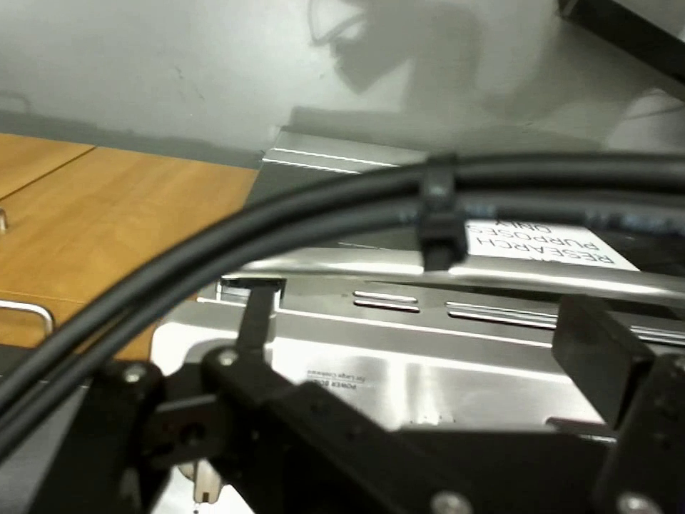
closer to camera: the spot at pixel (534, 134) or the white paper sign at (544, 243)? -> white paper sign at (544, 243)
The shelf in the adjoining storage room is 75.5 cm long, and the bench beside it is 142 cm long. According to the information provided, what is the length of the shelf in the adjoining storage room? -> The shelf is 75.5 cm long.
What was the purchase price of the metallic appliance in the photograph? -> The photograph cannot show that.
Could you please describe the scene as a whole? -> The scene is an indoor area with a shiny metallic appliance next to wood-toned cabinetry, set against a pale wall with shadows on it. Thick black cables tied together arch across the view, and the dark parts of a gripper fill the lower portion. A printed notice on the appliance appears upside down from this viewpoint.
For this image, determine the depth of the spot at pixel (481, 148). I need it in millimeters. -> 1207
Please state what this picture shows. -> The picture shows a metallic kitchen appliance beside wooden cabinetry, viewed past black cables and the dark parts of a gripper.
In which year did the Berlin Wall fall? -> In 1989.
